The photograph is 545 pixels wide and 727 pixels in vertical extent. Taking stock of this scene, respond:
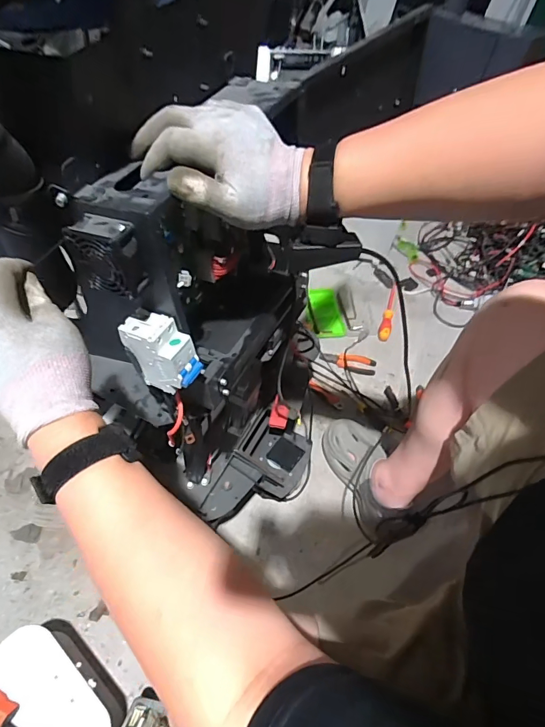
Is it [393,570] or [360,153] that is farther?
[393,570]

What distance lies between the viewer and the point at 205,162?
384 millimetres

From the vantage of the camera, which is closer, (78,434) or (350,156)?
(78,434)

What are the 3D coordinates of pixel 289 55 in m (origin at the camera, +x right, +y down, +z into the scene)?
(0.032, -0.939, 1.535)

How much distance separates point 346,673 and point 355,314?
115.7cm

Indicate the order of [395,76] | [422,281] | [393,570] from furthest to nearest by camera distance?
1. [422,281]
2. [393,570]
3. [395,76]

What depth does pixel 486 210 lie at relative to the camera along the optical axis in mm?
389

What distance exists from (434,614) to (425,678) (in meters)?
0.085

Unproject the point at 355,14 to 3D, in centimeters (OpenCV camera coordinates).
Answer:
(24.5, -109.0, 162.0)

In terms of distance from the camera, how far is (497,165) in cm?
36.1

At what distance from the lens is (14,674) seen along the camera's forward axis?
1.749ft

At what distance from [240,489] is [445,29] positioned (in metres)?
1.621

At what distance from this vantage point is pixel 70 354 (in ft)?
0.986

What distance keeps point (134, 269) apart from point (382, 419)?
2.723 feet

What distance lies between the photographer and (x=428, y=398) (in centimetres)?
69.3

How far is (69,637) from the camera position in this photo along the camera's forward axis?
25.77 inches

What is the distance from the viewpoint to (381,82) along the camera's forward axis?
69.0 centimetres

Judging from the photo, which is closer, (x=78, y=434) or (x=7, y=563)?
(x=78, y=434)

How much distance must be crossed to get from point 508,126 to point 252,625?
39.4cm

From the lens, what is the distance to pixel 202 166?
0.386 metres

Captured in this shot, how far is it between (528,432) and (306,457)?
0.442m

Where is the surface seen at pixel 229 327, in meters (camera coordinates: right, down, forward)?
(-0.063, -0.039, 0.568)

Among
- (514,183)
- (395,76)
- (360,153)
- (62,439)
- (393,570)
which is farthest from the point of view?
(393,570)
